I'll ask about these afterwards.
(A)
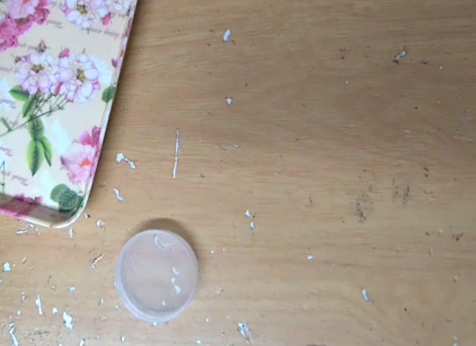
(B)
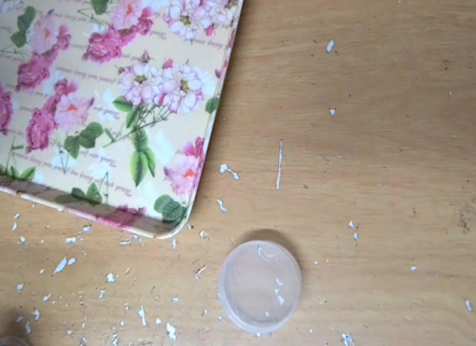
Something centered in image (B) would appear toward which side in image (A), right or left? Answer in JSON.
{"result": "left"}
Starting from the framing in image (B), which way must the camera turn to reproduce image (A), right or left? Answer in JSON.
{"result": "right"}
